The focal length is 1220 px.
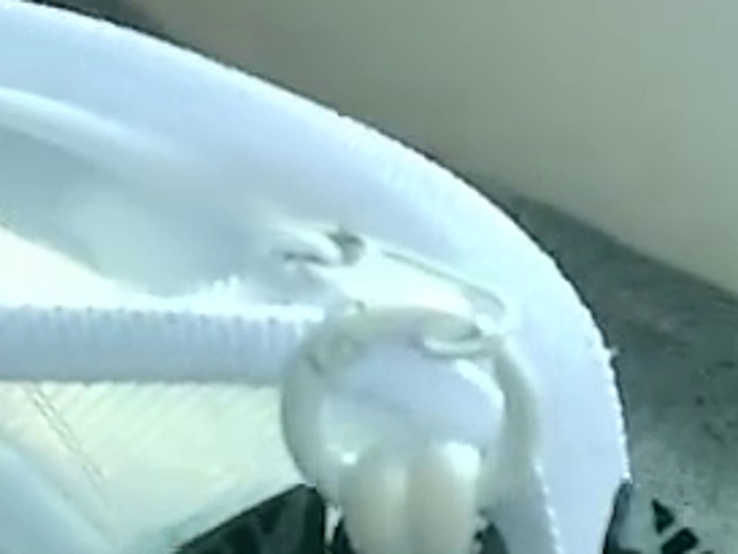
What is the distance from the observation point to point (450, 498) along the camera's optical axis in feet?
0.367

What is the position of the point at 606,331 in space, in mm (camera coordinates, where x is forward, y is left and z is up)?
(434, -86, -19)

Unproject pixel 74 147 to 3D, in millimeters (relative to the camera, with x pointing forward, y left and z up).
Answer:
(149, 36, 16)

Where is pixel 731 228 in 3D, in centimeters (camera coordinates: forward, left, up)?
(44.7, -13.4, 1.8)

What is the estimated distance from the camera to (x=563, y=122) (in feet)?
1.568

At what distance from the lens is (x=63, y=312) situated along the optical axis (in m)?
0.113

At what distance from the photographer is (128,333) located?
111 mm

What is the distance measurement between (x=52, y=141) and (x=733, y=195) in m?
0.336

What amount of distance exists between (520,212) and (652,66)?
8.5 centimetres

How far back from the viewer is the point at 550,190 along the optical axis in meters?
0.498

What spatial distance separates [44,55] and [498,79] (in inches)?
14.15

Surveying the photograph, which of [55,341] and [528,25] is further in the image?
[528,25]

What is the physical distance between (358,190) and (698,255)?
365 mm

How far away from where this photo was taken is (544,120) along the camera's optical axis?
484mm

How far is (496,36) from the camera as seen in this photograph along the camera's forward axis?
0.483 meters

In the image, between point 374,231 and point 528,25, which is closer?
point 374,231

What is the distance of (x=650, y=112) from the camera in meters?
0.449

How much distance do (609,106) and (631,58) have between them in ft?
0.075

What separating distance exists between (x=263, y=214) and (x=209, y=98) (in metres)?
0.015

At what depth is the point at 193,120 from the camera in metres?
0.132
